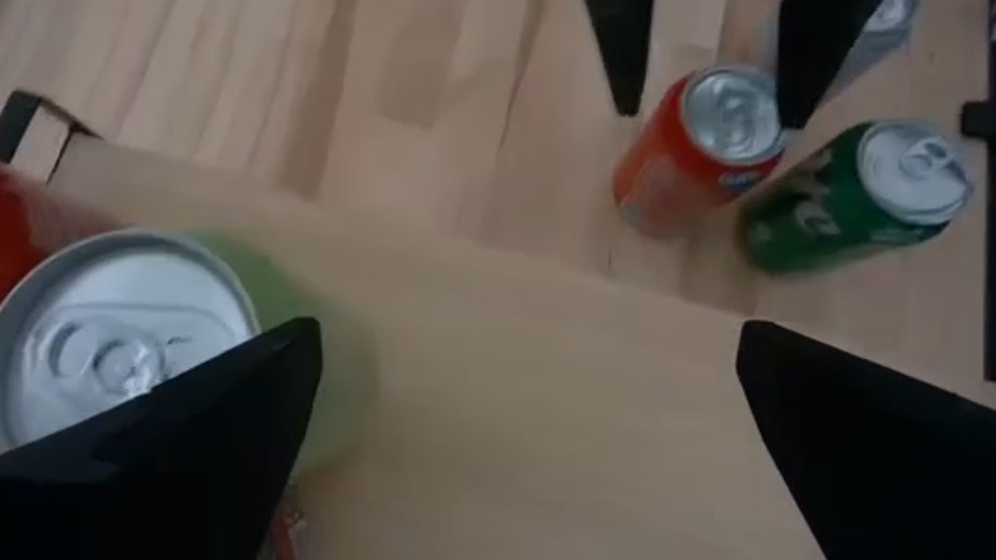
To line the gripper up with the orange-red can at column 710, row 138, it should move 0.10 m to the right and 0.01 m up.
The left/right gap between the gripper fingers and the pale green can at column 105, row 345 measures 0.08 m to the left.
